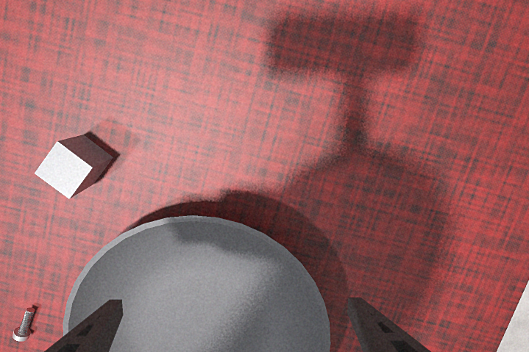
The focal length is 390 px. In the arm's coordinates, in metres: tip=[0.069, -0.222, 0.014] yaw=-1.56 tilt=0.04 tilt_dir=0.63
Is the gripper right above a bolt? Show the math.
Bolt: at (23, 328)
Going straight down, the gripper lands at: (238, 234)
Error right in the picture ≈ -0.130 m
Error up in the picture ≈ -0.066 m
Picture right, in the arm's axes = (cos(yaw), sin(yaw)) = (cos(-1.56), sin(-1.56)) = (0.011, -1.000)
Picture up, in the arm's axes = (-sin(yaw), cos(yaw)) = (1.000, 0.011)
Move = error right × picture right + error up × picture up = -0.130 × (0.011, -1.000) + (-0.066) × (1.000, 0.011) = (-0.067, 0.129) m
Goal = tip + move = (0.069, -0.222) + (-0.067, 0.129) = (0.002, -0.093) m
Length of the move = √((-0.067)² + 0.129²) = 0.145 m
Lined up (within 0.02 m)? 0.145 ≥ 0.02, so no
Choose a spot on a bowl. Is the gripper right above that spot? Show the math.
Bowl: at (202, 291)
Going straight down, the gripper lands at: (238, 234)
Error right in the picture ≈ -0.021 m
Error up in the picture ≈ -0.042 m
Picture right, in the arm's axes = (cos(yaw), sin(yaw)) = (cos(-1.56), sin(-1.56)) = (0.011, -1.000)
Picture up, in the arm's axes = (-sin(yaw), cos(yaw)) = (1.000, 0.011)
Move = error right × picture right + error up × picture up = -0.021 × (0.011, -1.000) + (-0.042) × (1.000, 0.011) = (-0.042, 0.021) m
Goal = tip + move = (0.069, -0.222) + (-0.042, 0.021) = (0.027, -0.201) m
Length of the move = √((-0.042)² + 0.021²) = 0.047 m
Lined up (within 0.02 m)? 0.047 ≥ 0.02, so no
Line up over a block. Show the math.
Block: at (73, 165)
Going straight down, the gripper lands at: (238, 234)
Error right in the picture ≈ -0.080 m
Error up in the picture ≈ 0.040 m
Picture right, in the arm's axes = (cos(yaw), sin(yaw)) = (cos(-1.56), sin(-1.56)) = (0.011, -1.000)
Picture up, in the arm's axes = (-sin(yaw), cos(yaw)) = (1.000, 0.011)
Move = error right × picture right + error up × picture up = -0.080 × (0.011, -1.000) + 0.040 × (1.000, 0.011) = (0.039, 0.080) m
Goal = tip + move = (0.069, -0.222) + (0.039, 0.080) = (0.108, -0.142) m
Length of the move = √(0.039² + 0.080²) = 0.089 m
Lined up already (within 0.02 m)? 0.089 ≥ 0.02, so no
